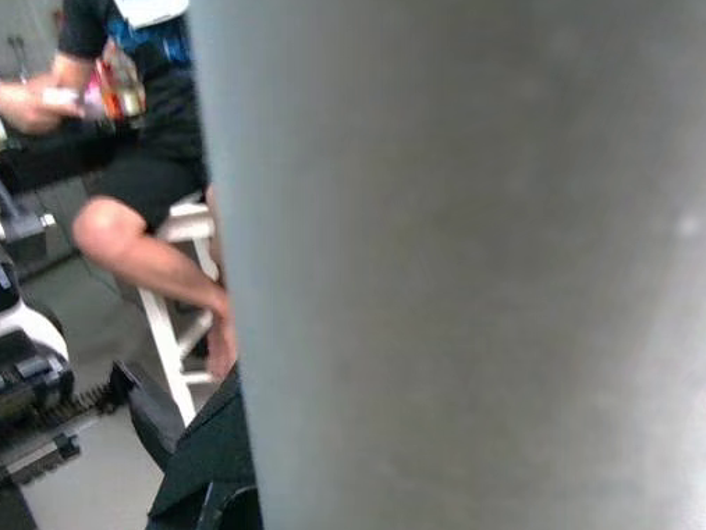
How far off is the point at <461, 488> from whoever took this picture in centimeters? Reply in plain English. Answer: The point at <461, 488> has a depth from the camera of 5.7 cm.
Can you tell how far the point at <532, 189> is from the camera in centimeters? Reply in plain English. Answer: The photo places the point at <532, 189> at a depth of 4.6 cm.
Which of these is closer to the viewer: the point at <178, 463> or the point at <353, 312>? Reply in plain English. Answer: Between the point at <178, 463> and the point at <353, 312>, the one that comes first in depth is the point at <353, 312>.
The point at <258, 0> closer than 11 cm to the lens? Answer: Yep
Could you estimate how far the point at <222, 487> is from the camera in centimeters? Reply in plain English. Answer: The distance between the lens and the point at <222, 487> is 6.8 cm.
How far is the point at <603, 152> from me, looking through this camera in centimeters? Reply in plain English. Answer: In this image, the depth of the point at <603, 152> is roughly 4.5 cm.
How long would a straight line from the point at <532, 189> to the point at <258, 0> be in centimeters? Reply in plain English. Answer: The real-world distance between the point at <532, 189> and the point at <258, 0> is approximately 2.9 cm.
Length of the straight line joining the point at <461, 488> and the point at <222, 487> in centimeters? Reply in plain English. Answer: The Euclidean distance from the point at <461, 488> to the point at <222, 487> measures 2.9 cm.
